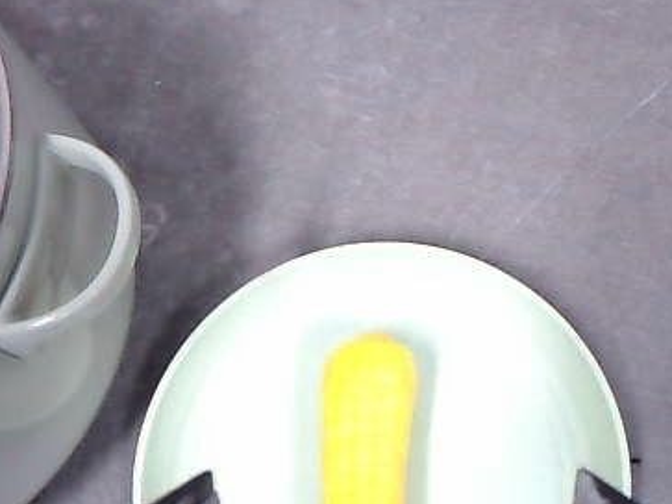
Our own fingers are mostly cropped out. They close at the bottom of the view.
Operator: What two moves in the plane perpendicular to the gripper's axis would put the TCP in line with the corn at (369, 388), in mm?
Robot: Shift 11 mm left and 68 mm down.
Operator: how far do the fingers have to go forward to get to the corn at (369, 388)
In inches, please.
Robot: 7 in along the approach axis.
